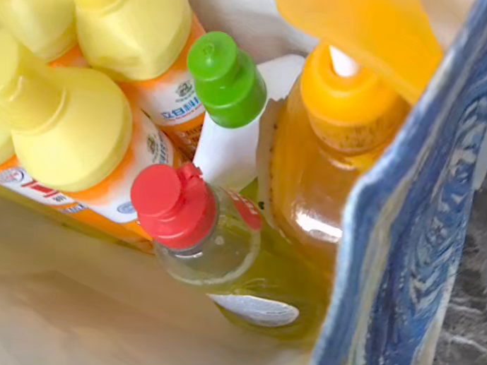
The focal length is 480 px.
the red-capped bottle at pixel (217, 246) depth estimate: 19.7 cm.
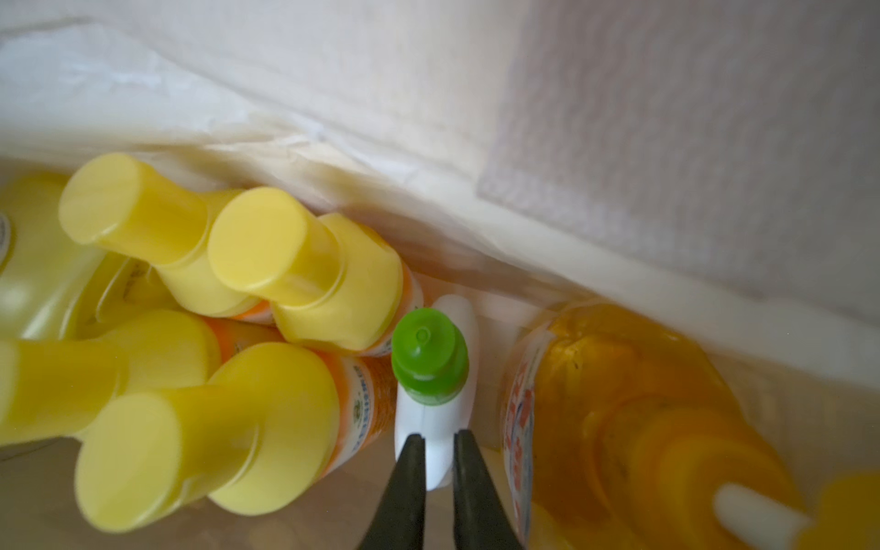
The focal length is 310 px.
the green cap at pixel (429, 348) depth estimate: 10.3 cm.
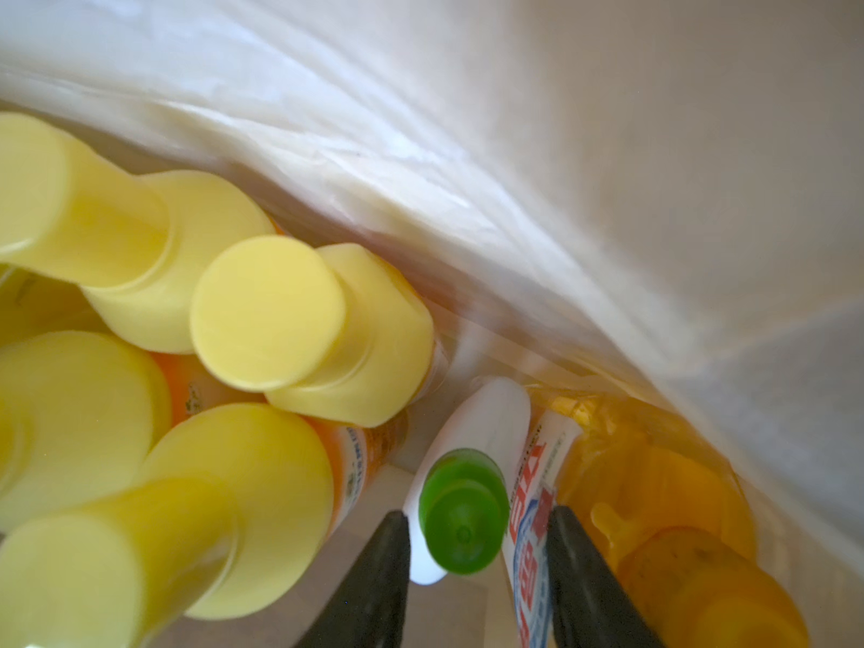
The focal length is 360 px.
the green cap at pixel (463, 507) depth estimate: 10.2 cm.
